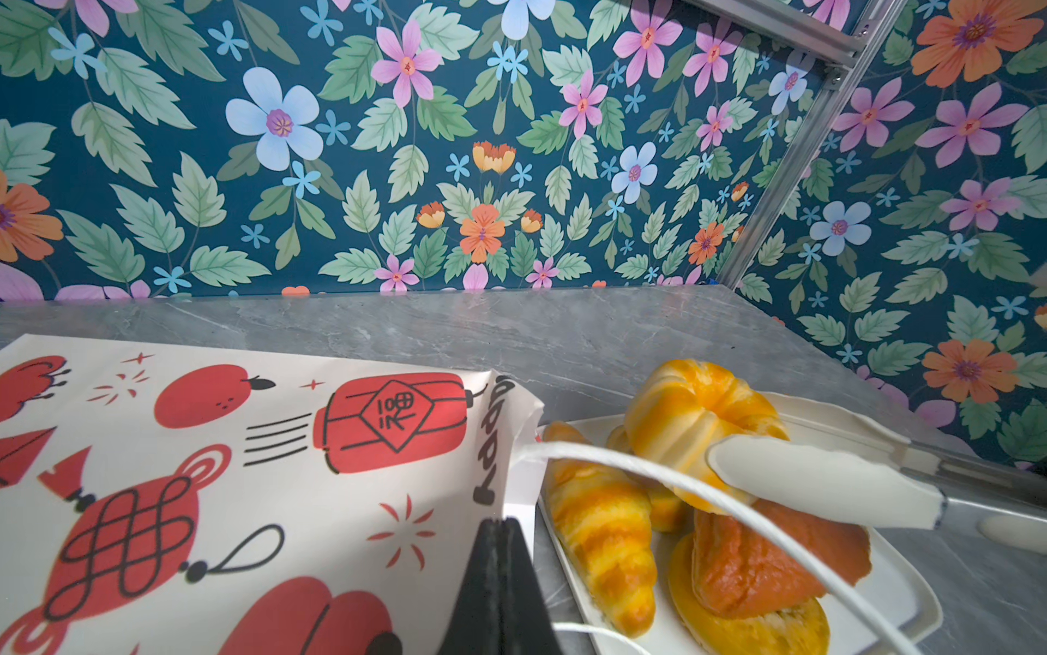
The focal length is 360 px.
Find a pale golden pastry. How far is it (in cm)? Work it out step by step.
Position in the image: (597, 503)
Edges: (566, 551), (651, 543)
Size in pixels = √((651 − 566)² + (551 − 543)²) = 85 px
True size ≈ 5.7 cm
Depth = focal length × true size / size in pixels = 360 × 5.7 / 85 = 24.1 cm
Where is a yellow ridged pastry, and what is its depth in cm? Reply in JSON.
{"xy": [692, 405], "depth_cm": 21.4}
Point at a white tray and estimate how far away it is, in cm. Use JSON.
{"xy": [892, 588], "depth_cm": 30.2}
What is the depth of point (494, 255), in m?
0.57
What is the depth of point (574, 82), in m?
0.48
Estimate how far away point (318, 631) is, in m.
0.10
